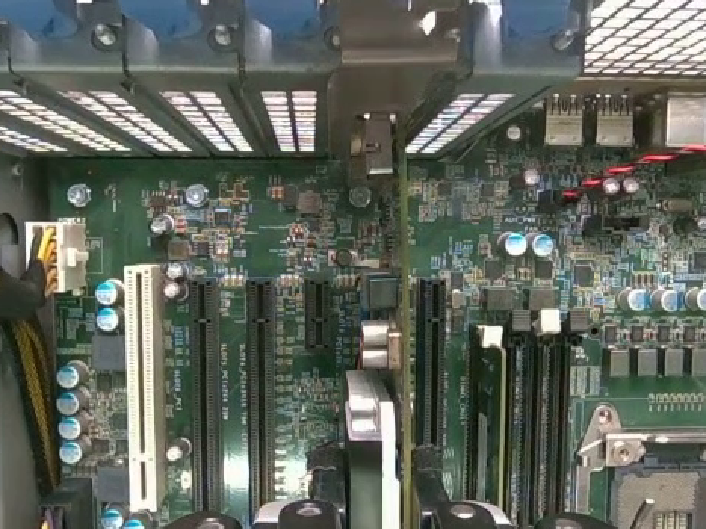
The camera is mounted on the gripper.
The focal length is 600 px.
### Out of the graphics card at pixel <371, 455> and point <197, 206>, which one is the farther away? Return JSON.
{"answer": "point <197, 206>"}

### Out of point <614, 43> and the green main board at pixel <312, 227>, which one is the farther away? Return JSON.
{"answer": "green main board at pixel <312, 227>"}

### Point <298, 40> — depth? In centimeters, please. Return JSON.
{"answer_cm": 10.5}

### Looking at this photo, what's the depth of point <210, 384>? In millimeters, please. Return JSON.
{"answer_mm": 214}

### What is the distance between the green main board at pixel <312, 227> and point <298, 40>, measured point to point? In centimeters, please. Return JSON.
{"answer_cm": 11.4}

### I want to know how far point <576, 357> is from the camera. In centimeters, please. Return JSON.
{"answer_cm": 22.3}

